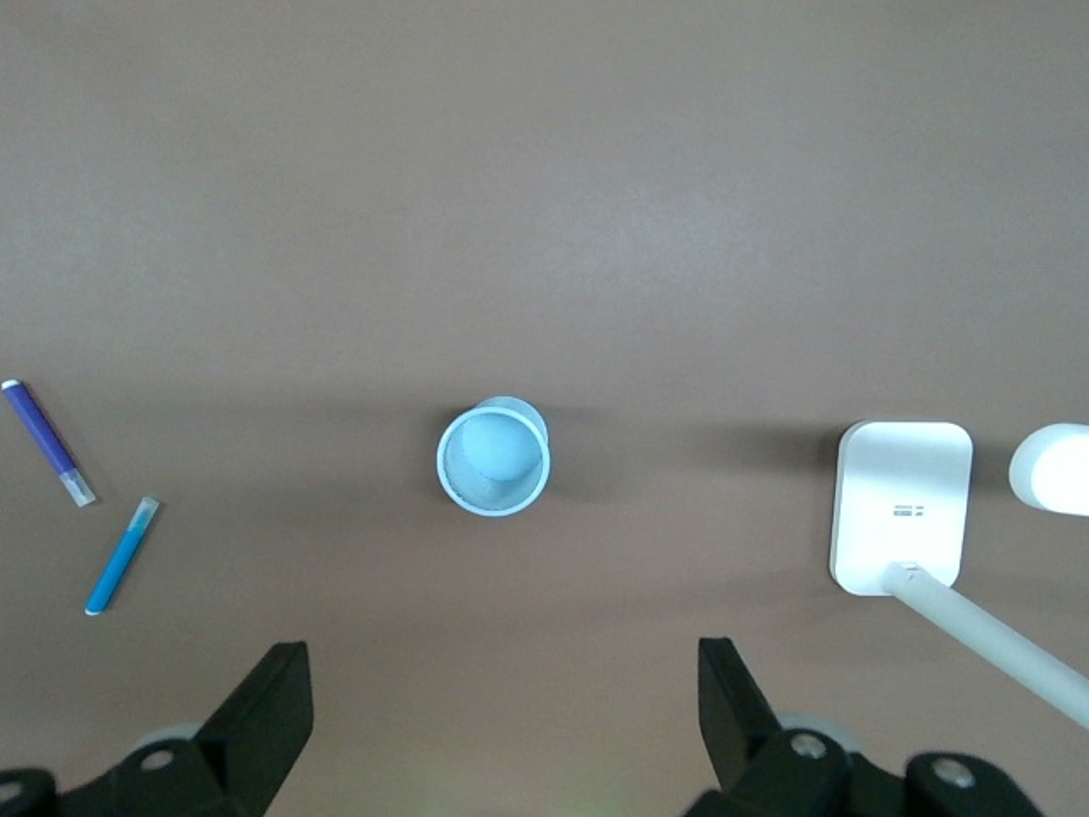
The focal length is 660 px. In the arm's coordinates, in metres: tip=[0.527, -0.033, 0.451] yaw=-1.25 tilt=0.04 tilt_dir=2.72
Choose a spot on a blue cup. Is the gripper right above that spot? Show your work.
Blue cup: at (494, 450)
Where the gripper would land: (544, 404)
Error right in the image ≈ -0.046 m
Error up in the image ≈ -0.040 m
Image right, in the arm's axes = (cos(yaw), sin(yaw)) = (cos(-1.25), sin(-1.25)) = (0.315, -0.949)
Image up, in the arm's axes = (-sin(yaw), cos(yaw)) = (0.949, 0.315)
Move = error right × image right + error up × image up = -0.046 × (0.315, -0.949) + (-0.040) × (0.949, 0.315) = (-0.052, 0.031) m
Goal = tip + move = (0.527, -0.033) + (-0.052, 0.031) = (0.475, -0.002) m
Length of the move = √((-0.052)² + 0.031²) = 0.061 m
Lined up (within 0.02 m)? 0.061 ≥ 0.02, so no
